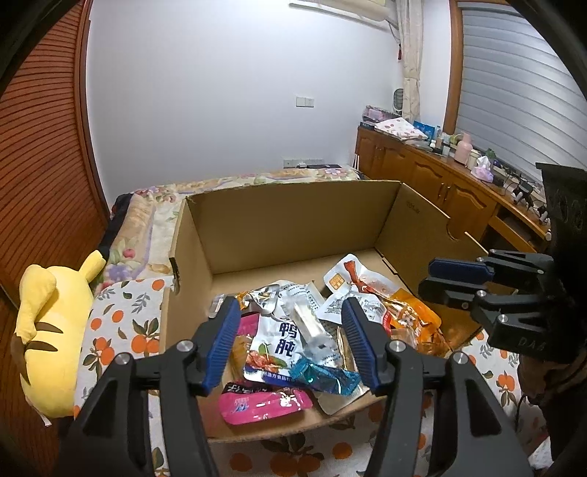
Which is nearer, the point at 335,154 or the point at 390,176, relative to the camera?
the point at 390,176

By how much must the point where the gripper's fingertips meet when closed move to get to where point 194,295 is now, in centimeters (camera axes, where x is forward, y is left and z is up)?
(5.7, 8.8, -1.2)

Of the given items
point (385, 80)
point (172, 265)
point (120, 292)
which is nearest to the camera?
point (172, 265)

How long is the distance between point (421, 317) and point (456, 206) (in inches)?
51.81

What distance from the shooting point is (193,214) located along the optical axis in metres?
0.24

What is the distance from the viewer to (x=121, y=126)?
1.27m

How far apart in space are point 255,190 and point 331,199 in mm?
100

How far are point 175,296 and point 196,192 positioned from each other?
1086 millimetres

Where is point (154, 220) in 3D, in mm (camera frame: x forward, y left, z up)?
(845, 594, 100)

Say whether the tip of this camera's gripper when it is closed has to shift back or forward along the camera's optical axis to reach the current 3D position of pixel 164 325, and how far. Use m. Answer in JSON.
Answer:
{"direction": "back", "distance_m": 0.021}

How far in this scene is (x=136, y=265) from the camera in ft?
1.91

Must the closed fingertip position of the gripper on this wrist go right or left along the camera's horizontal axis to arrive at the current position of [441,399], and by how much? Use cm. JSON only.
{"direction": "right", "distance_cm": 5.1}

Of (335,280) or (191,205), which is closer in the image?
(191,205)

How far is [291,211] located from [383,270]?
6.71 inches

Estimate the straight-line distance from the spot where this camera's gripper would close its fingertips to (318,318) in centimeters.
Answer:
11.7

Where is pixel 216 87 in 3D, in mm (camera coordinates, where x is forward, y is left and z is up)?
(1406, 598, 1238)

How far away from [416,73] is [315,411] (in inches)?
91.09

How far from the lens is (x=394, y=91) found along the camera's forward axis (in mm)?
1769

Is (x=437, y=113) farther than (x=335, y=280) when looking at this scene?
Yes

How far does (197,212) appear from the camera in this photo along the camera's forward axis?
24.6cm

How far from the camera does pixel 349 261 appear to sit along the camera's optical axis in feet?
1.00

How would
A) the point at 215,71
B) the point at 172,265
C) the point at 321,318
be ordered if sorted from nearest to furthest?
the point at 172,265 < the point at 321,318 < the point at 215,71

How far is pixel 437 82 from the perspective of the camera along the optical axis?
1.26m

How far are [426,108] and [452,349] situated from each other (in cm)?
213.6

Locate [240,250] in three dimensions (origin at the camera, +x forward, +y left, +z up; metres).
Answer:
(0.293, 0.068, -0.008)

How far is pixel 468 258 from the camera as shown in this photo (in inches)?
8.05

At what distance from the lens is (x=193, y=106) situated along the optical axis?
4.717 ft
